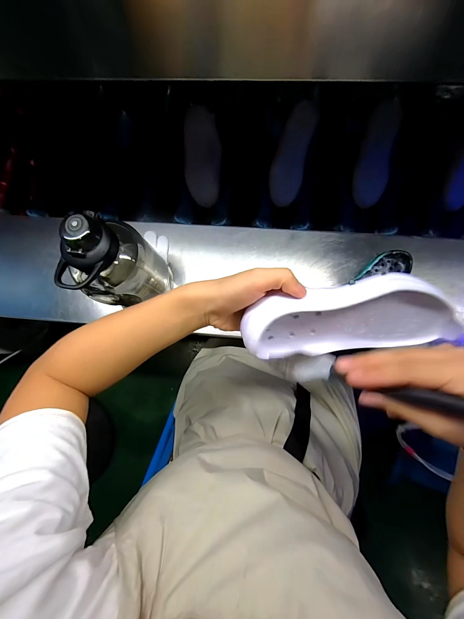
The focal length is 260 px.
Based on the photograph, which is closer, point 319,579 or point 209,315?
point 319,579

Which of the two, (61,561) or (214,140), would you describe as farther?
(214,140)

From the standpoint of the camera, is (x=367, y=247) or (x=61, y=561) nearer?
(x=61, y=561)

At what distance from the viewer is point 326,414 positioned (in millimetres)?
489

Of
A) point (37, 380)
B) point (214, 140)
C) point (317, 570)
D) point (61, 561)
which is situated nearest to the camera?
point (61, 561)

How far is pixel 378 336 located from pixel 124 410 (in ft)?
3.544

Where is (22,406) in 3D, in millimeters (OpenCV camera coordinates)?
(-197, 91, 243)

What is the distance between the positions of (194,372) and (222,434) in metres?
0.185

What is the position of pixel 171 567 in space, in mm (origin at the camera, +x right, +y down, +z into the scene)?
(-37, 158, 158)

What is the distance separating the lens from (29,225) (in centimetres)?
66.2

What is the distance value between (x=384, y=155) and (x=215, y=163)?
14.92 inches

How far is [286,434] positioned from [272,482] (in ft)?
0.307

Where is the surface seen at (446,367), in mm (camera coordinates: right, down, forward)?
(146, 39, 176)

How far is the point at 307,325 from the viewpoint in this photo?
0.867 feet

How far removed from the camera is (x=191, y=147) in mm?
596

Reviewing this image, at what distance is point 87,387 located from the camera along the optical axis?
0.270m

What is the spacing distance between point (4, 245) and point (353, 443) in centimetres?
88.7

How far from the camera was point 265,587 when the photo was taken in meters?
0.152

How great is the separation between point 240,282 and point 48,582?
217 mm

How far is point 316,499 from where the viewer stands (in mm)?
300

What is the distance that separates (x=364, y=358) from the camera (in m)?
0.201

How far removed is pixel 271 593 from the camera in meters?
0.150

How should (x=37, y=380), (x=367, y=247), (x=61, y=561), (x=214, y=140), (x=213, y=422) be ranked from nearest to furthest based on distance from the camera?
(x=61, y=561), (x=37, y=380), (x=213, y=422), (x=367, y=247), (x=214, y=140)
